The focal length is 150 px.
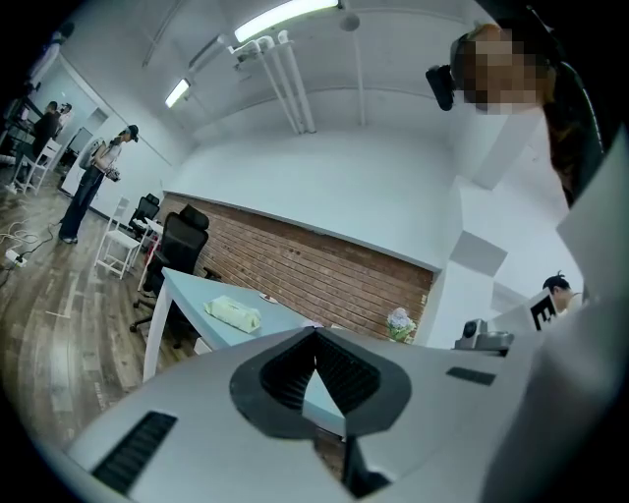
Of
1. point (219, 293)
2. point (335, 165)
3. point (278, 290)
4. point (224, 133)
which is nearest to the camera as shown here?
point (219, 293)

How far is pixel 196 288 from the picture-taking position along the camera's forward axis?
1.786 feet

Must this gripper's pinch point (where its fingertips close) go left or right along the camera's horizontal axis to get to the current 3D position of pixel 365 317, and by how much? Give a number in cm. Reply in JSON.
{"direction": "right", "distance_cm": 35.3}

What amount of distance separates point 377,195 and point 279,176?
1.04 metres

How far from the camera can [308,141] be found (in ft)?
5.32

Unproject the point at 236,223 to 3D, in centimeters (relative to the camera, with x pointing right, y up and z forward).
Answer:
(-90.4, 34.9, 159.1)

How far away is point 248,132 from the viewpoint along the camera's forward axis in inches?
90.18

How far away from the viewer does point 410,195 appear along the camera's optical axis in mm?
1057

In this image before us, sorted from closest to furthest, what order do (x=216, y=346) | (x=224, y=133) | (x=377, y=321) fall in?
1. (x=216, y=346)
2. (x=377, y=321)
3. (x=224, y=133)

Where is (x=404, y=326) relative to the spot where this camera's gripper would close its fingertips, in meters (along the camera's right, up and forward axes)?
(0.478, -0.342, 0.570)

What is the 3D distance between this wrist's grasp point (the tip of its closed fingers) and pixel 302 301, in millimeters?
1065

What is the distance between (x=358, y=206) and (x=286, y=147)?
1.36 meters

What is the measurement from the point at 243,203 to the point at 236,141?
190.7 cm

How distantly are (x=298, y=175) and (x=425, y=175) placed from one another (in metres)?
1.23

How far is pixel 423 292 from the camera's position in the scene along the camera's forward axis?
0.92 m

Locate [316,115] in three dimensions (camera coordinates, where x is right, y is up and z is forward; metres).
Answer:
(0.040, 1.991, 1.675)

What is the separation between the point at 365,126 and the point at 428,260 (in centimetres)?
182.6

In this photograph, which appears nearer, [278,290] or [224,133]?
[278,290]

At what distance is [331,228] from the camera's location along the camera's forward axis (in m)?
1.12

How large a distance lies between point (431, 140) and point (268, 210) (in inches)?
79.90

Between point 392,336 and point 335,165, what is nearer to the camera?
point 392,336

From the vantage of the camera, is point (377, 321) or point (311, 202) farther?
point (311, 202)

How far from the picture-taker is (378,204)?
1094 mm

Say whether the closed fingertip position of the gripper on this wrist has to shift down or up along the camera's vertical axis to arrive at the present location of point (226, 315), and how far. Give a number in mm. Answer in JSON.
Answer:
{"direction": "down", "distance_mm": 141}

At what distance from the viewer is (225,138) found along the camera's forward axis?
2.56m

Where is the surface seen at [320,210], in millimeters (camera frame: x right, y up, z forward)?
(56, 356, 1201)

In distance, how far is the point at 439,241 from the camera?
0.88 m
